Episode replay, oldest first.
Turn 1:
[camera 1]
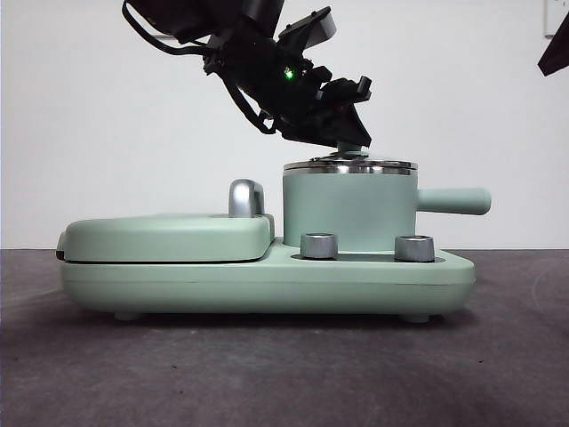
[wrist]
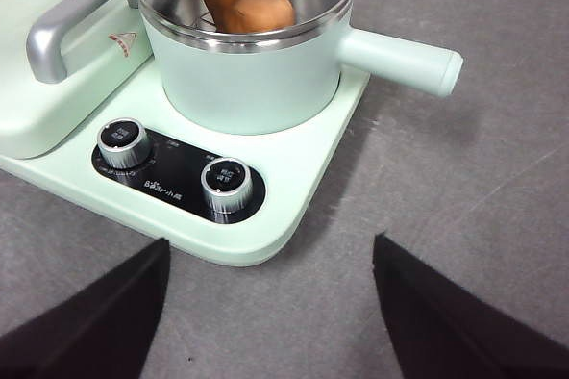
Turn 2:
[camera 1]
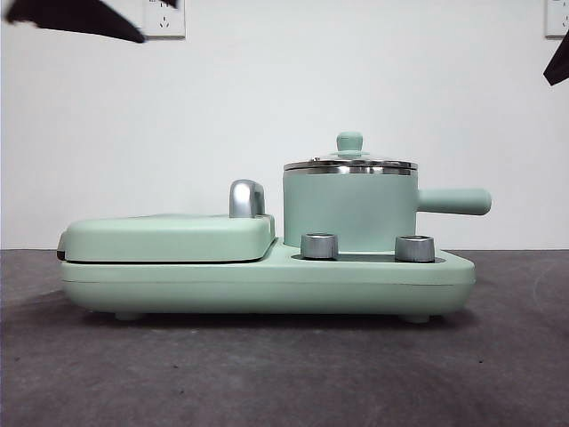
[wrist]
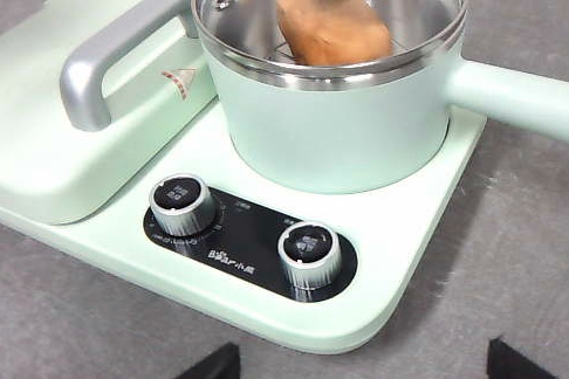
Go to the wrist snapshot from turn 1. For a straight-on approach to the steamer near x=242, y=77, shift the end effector 1.8 cm left and 1.0 cm up.
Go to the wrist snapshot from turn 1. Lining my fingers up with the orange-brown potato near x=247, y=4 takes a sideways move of 1.6 cm left.
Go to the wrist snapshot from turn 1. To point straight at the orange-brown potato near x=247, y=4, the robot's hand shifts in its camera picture up.
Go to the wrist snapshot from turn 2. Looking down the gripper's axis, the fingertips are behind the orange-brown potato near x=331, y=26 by 22.4 cm.
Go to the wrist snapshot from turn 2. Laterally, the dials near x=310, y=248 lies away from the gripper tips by 2.7 cm left.
